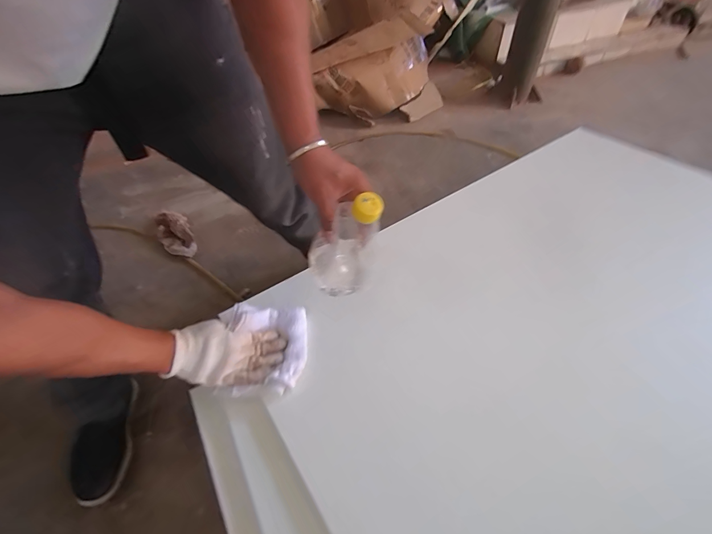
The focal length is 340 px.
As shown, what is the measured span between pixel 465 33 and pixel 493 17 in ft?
0.53

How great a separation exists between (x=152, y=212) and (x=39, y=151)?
0.92 m

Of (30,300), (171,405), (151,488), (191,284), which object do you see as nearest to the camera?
(30,300)

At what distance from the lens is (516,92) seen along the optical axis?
1.67 m

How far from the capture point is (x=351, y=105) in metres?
1.61

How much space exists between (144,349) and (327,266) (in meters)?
0.27

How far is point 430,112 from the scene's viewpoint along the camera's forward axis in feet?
5.40

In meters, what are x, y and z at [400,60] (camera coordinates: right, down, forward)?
(0.211, -0.973, 1.611)

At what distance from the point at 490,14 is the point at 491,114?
69.9cm

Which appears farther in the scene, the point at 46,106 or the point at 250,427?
the point at 250,427

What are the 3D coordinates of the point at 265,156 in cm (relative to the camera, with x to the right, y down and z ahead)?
(-15.1, -18.3, 56.9)

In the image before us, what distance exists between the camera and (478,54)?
1.93 meters

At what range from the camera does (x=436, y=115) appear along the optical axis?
5.396ft

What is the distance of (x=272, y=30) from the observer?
37.8cm

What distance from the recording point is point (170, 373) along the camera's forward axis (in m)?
0.51

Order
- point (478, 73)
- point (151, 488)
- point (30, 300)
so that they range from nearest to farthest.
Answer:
point (30, 300)
point (151, 488)
point (478, 73)

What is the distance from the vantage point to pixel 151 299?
3.212ft

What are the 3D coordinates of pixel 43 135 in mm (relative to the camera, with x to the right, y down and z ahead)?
(-390, -164, 426)

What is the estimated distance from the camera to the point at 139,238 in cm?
116.2

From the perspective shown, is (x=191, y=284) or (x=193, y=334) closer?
(x=193, y=334)

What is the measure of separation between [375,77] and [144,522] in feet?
5.73

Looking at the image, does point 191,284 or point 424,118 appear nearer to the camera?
point 191,284

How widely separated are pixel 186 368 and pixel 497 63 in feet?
6.86
